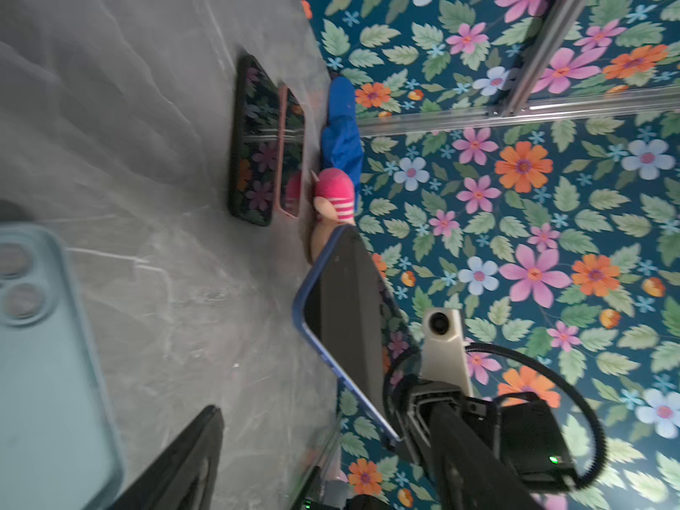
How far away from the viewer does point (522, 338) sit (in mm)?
669

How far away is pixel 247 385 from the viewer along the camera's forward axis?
303 mm

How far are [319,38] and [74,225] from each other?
0.544m

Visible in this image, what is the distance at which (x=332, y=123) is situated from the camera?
0.550 metres

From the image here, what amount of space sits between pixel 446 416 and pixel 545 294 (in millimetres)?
718

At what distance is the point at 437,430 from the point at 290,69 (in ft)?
1.425

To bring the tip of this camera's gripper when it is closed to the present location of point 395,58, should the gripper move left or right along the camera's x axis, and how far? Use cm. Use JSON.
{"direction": "right", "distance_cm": 11.5}

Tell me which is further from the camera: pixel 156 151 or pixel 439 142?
pixel 439 142

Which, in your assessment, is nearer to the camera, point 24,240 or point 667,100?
point 24,240

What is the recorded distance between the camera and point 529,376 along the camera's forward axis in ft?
2.158

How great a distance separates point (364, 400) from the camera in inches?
6.76

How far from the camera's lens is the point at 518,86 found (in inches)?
23.56

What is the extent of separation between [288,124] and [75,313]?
301 mm

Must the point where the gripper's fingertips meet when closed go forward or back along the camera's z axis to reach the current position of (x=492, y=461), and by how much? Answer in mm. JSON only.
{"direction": "back", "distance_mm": 19}

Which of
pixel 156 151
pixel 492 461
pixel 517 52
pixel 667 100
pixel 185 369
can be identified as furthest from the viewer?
pixel 667 100

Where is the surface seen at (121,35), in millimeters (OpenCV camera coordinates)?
(-128, -120, 162)

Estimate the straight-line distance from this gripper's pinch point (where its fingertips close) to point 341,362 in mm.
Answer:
60

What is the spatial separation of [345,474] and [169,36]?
88.3 centimetres

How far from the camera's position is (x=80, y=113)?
0.142 m

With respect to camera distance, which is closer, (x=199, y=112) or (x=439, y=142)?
(x=199, y=112)

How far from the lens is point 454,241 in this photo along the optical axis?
28.60 inches

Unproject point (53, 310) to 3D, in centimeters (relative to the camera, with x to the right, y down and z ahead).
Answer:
(-13.9, 2.5, 13.2)

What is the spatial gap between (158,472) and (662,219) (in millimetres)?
925

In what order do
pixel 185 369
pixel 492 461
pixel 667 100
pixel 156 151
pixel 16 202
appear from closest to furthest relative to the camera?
1. pixel 492 461
2. pixel 16 202
3. pixel 156 151
4. pixel 185 369
5. pixel 667 100

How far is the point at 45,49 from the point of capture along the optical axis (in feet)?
0.420

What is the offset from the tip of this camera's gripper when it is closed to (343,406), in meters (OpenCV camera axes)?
(0.011, 0.330, 0.664)

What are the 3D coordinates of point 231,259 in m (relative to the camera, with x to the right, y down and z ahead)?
(-0.106, 0.004, 0.272)
